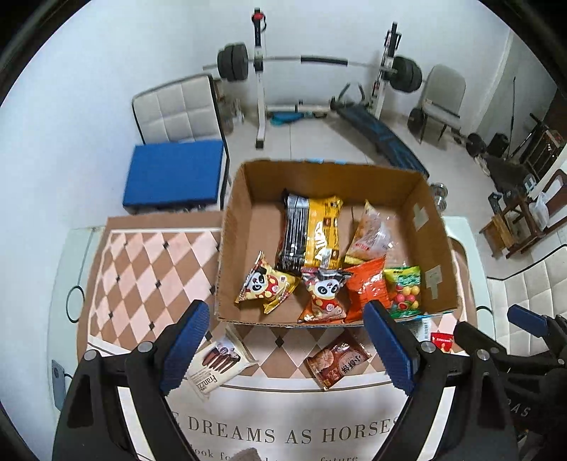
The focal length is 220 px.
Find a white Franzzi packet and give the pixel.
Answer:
(216, 365)

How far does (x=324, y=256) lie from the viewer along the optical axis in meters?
0.330

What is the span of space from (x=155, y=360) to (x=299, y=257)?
27.5 cm

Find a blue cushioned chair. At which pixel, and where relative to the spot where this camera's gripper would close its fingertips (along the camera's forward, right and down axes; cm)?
(174, 177), offset (61.8, -43.1, -28.1)

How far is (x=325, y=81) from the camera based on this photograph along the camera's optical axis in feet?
4.759

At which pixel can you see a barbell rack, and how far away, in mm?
[260,100], 1457 mm

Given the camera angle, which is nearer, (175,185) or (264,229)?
(264,229)

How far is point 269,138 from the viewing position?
1.638 m

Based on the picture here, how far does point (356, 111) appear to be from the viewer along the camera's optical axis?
147.1 centimetres

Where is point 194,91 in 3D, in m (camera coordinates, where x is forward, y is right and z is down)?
(0.670, -0.363, -0.600)

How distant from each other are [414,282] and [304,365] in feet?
0.711

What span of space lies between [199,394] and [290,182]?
15.24 inches

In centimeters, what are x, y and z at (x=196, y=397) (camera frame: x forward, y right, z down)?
(27.4, -14.7, 26.1)

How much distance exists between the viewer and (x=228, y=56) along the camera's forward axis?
97.3 cm

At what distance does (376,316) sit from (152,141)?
1.080m

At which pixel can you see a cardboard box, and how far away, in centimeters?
[436,227], 28.6 centimeters

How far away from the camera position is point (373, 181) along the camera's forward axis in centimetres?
34.7

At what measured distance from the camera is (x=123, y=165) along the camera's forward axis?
67.1 centimetres

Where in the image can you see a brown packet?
(337, 362)

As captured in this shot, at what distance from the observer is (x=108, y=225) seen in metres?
0.412

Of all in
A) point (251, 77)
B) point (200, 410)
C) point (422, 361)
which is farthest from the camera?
point (251, 77)
